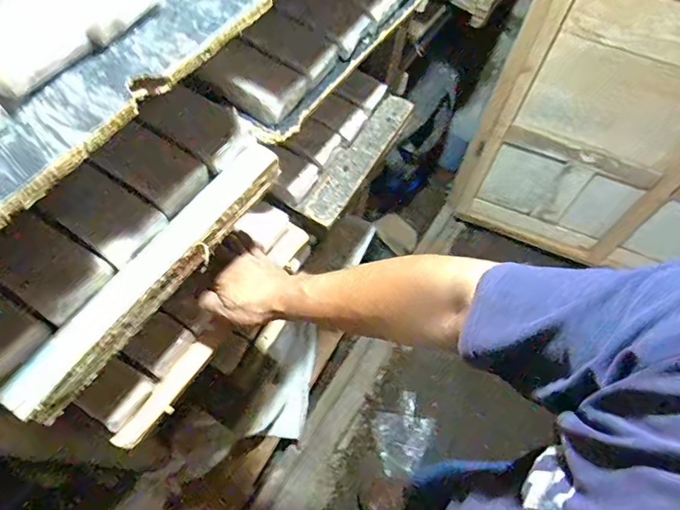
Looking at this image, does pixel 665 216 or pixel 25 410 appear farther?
pixel 665 216

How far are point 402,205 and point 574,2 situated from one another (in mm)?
798

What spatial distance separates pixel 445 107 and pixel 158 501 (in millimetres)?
1409

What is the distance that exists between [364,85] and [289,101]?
288 mm

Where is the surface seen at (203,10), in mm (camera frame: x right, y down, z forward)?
(-108, -193, 359)

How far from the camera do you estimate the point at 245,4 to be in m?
0.368

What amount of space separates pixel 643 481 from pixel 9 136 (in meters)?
0.396

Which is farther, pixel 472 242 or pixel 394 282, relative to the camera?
pixel 472 242

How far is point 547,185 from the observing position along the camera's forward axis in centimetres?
151.9

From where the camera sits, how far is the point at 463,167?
1.659 m

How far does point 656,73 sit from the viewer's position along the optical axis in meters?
1.111

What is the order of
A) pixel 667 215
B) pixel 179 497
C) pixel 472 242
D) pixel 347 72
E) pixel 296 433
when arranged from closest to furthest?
pixel 347 72, pixel 179 497, pixel 296 433, pixel 667 215, pixel 472 242

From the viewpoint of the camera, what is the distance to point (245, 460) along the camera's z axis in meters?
1.217

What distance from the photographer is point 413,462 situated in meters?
1.350

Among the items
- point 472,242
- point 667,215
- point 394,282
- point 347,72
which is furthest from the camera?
point 472,242

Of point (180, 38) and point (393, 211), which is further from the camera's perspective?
point (393, 211)

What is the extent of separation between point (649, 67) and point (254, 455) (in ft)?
4.588

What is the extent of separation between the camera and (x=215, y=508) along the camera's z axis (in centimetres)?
116.5

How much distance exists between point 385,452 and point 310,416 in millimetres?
253

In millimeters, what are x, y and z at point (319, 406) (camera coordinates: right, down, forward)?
(-59, 446, 1341)

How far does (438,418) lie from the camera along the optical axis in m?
1.424

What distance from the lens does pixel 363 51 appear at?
647mm

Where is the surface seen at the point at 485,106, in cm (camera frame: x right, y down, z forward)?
(47.2, -48.2, 148.4)
